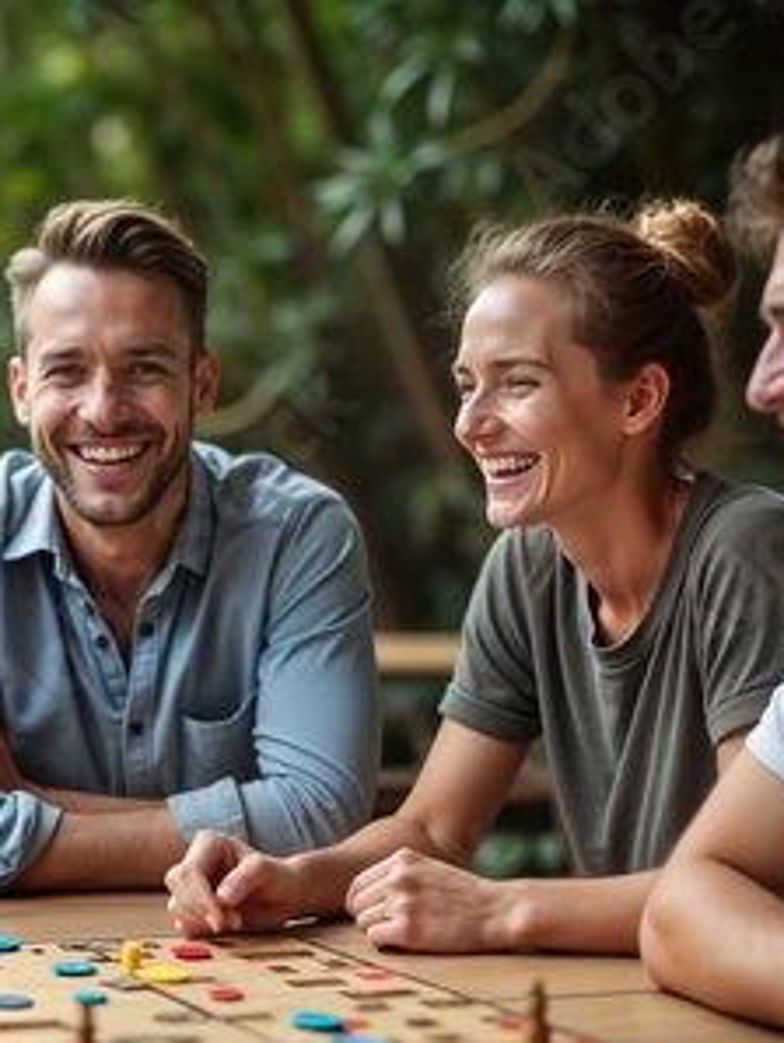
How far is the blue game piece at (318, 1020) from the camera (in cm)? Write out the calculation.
Endpoints: (290, 1019), (346, 1024)
Real size ≈ 5.3 cm
Size in pixels = √((346 − 290)² + (1024 − 1019)²) = 56 px
Focal length ≈ 2110 px
Distance = focal length × real size / size in pixels = 2110 × 5.3 / 56 = 199.7 cm
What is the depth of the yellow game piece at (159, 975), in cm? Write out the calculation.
Endpoints: (134, 974), (191, 975)
Real size ≈ 6.0 cm
Size in pixels = √((191 − 134)² + (975 − 974)²) = 57 px
Distance = focal length × real size / size in pixels = 2110 × 6.0 / 57 = 222.1 cm
